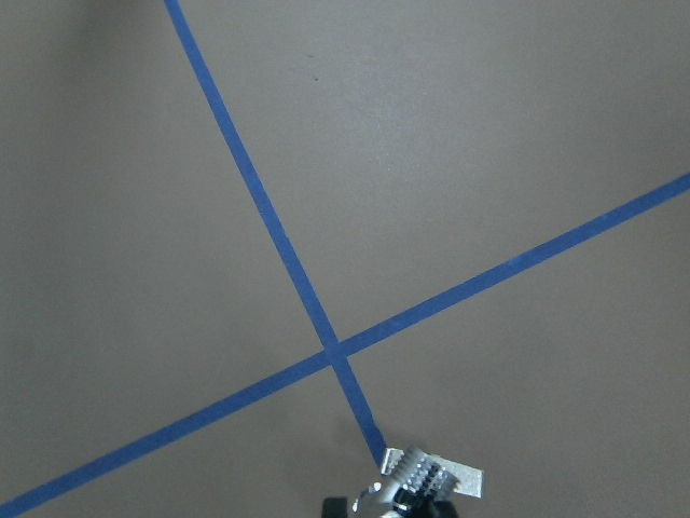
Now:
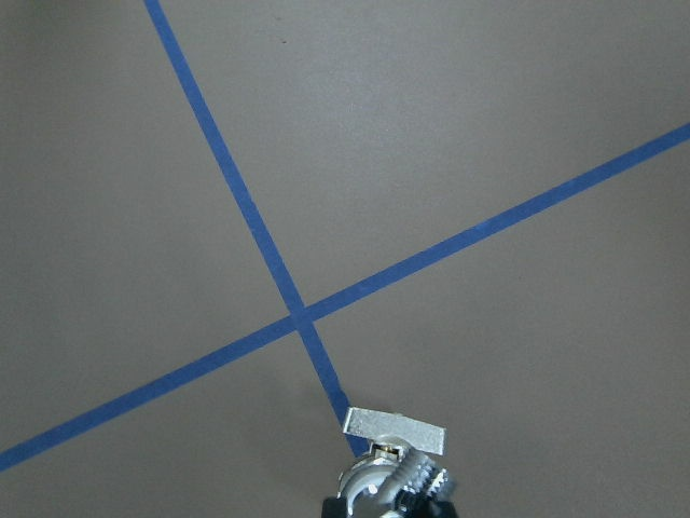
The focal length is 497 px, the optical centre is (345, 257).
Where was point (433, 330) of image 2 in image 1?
[467, 366]
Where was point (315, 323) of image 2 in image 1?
[349, 358]
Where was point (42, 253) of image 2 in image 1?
[85, 287]
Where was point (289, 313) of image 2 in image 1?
[323, 348]
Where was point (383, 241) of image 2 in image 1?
[415, 276]
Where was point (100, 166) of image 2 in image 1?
[140, 203]
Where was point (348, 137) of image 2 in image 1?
[380, 173]
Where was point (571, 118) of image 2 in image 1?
[603, 151]
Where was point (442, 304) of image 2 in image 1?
[475, 340]
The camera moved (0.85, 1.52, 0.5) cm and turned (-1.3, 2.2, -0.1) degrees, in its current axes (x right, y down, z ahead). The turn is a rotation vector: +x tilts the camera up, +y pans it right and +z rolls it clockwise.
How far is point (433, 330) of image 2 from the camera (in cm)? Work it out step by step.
In image 1: (467, 366)
Lens distortion: small
Without the rotation = (467, 366) rotated by (1.3, -2.2, 0.1) degrees = (446, 354)
Shift in y = 354 - 330 = 24 px
Pixels from centre = 354 - 257 = 97 px
Depth = (focal length * move down - pixels from centre * move ahead) / shift = (497 * 1.52 - 97 * 0.5) / 24 = (755.44 - 48.5) / 24 = 706.94 / 24 = 29.5 cm
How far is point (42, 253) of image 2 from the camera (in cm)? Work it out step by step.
In image 1: (85, 287)
Lens distortion: small
Without the rotation = (85, 287) rotated by (1.3, -2.2, 0.1) degrees = (60, 276)
Shift in y = 276 - 253 = 23 px
Pixels from centre = 276 - 257 = 19 px
Depth = (focal length * move down - pixels from centre * move ahead) / shift = (497 * 1.52 - 19 * 0.5) / 23 = (755.44 - 9.5) / 23 = 745.94 / 23 = 32.4 cm
